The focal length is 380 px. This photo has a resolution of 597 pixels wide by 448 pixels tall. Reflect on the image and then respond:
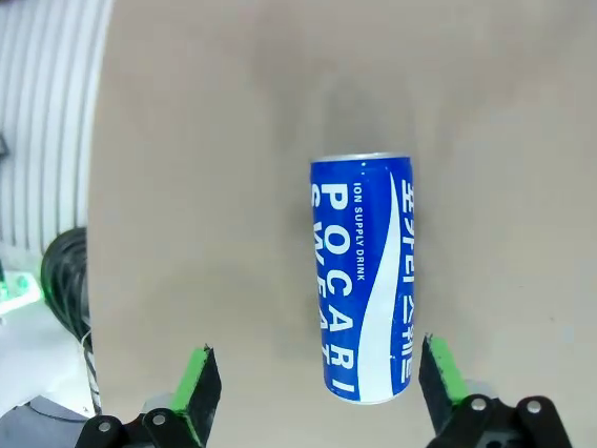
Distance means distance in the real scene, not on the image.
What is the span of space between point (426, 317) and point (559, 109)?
162 millimetres

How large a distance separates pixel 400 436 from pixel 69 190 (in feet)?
1.41

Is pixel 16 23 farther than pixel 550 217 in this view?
Yes

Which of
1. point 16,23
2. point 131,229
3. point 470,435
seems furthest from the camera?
point 16,23

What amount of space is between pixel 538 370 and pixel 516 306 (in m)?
0.06

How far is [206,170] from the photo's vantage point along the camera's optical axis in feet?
0.76

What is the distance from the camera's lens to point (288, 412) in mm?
257

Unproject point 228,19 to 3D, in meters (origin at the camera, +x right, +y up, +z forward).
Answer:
(-0.044, 0.128, 0.213)

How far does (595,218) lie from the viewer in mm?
205

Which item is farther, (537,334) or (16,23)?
(16,23)

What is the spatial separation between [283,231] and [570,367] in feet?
0.79

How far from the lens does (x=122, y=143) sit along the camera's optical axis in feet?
0.77

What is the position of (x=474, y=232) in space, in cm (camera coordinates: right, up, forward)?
(10.8, -0.5, 21.9)

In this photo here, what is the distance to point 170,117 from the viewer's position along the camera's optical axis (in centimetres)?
22.9

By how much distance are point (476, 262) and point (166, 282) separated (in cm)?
20.5

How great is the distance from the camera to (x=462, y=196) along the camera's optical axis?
0.708 ft

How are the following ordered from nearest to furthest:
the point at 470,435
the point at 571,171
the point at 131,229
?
the point at 470,435
the point at 571,171
the point at 131,229

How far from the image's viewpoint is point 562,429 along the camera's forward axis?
73 millimetres

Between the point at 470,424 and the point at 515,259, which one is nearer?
the point at 470,424

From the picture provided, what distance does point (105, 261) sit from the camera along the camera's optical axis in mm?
254

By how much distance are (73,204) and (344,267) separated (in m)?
0.37

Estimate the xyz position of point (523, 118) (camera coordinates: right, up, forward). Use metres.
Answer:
(0.139, 0.066, 0.202)

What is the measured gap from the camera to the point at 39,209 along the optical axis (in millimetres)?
410
